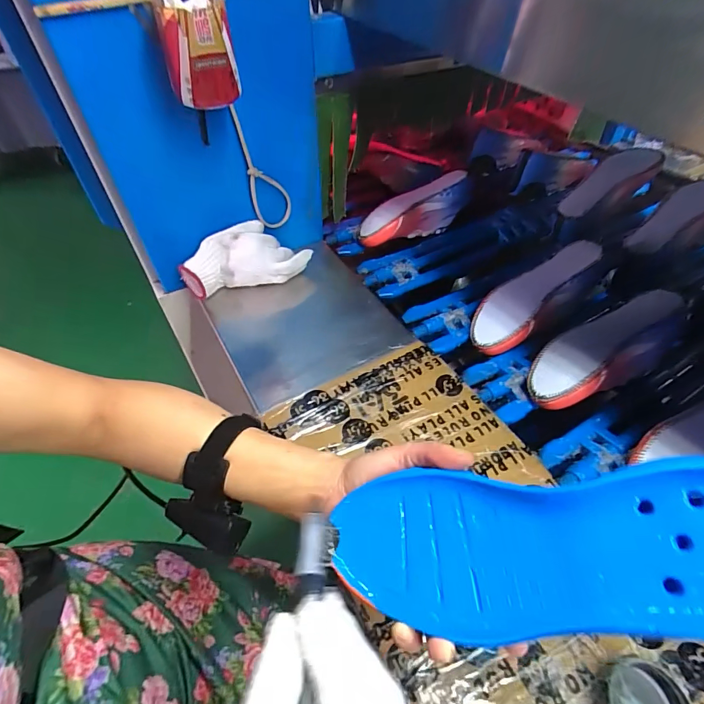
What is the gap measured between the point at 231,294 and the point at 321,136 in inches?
12.27

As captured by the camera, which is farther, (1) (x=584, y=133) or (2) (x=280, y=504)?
(1) (x=584, y=133)

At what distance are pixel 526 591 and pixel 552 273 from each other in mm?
488

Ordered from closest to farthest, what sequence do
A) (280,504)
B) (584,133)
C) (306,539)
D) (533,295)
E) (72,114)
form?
(306,539) < (280,504) < (72,114) < (533,295) < (584,133)

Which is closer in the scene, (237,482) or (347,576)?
(347,576)

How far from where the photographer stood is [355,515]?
0.926 feet

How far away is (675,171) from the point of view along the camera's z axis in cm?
91.1

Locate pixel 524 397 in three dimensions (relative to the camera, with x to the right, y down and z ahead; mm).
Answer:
(233, 62, 542)

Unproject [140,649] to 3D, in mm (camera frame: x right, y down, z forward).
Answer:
(-163, 229, 309)

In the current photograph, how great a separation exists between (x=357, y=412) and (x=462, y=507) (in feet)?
0.779

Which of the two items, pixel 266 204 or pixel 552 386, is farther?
pixel 266 204

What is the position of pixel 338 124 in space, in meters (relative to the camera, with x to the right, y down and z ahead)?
(-0.021, -0.372, 0.663)

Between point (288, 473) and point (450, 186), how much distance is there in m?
0.619

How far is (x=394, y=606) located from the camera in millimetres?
252

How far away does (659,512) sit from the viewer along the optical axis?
0.680ft

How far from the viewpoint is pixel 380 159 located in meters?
0.758

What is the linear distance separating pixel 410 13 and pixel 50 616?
2.384 feet

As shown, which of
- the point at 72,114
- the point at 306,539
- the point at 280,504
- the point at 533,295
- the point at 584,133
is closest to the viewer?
the point at 306,539

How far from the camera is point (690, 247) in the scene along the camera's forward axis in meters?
0.692

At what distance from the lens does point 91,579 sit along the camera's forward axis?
34.3 cm

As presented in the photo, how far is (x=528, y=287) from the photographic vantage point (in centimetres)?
59.6

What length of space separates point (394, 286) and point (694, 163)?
786 millimetres

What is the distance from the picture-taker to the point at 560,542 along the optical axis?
0.738 ft
